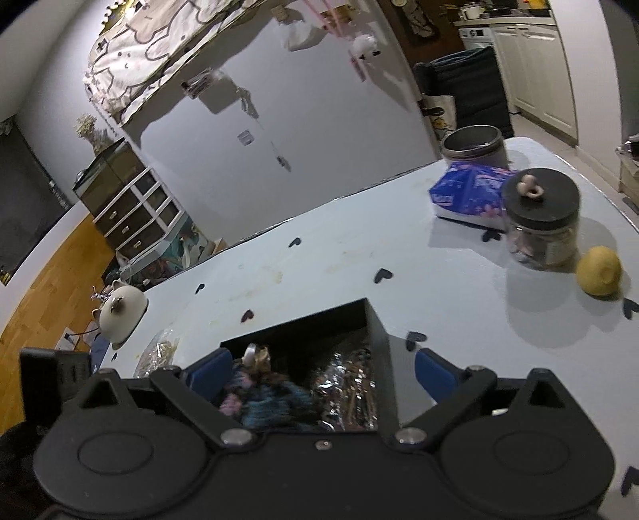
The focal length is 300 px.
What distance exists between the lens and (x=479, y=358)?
26.3cm

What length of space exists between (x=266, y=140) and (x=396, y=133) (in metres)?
0.53

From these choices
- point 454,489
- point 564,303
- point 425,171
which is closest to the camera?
point 454,489

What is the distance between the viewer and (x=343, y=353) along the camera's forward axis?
0.32 meters

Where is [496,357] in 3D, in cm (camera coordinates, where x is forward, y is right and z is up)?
(25.4, 17.0, -7.9)

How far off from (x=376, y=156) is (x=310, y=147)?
0.888 ft

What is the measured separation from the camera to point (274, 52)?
851 mm

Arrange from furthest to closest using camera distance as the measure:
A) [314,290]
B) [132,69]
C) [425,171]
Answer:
[132,69] > [425,171] > [314,290]

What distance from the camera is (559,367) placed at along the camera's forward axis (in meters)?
0.21

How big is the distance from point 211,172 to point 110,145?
1.837 ft

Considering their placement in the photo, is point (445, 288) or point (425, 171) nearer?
point (445, 288)

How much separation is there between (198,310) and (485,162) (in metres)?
0.62

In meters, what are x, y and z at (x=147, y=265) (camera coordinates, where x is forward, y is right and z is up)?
(1.173, -0.806, 0.059)

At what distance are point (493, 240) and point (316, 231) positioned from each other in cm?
33.0

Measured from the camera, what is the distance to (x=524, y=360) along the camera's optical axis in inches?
9.22

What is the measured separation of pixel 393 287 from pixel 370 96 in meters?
0.92

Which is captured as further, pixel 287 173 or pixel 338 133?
pixel 287 173

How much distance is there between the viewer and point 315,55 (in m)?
0.86

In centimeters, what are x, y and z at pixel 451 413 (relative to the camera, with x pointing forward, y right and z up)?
(6.4, 3.1, -3.4)

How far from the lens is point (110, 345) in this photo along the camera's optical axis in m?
0.73

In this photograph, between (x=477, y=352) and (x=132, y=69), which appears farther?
(x=132, y=69)

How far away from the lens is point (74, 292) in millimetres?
1107

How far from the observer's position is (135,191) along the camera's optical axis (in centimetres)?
104.1
